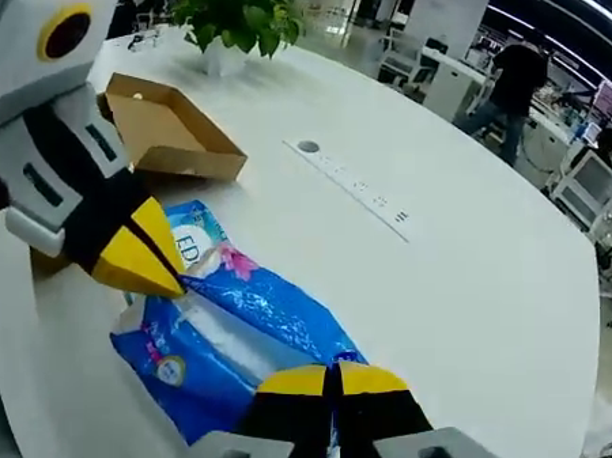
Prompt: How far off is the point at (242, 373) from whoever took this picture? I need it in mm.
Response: Roughly 114 mm

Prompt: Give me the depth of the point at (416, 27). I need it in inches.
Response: Roughly 163.0 in

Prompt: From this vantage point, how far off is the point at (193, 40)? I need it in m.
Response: Roughly 0.641 m

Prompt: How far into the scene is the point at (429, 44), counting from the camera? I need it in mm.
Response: Roughly 4017 mm

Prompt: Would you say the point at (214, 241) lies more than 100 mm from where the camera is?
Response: Yep

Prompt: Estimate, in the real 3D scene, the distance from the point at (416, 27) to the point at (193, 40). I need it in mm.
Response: Roughly 5351 mm

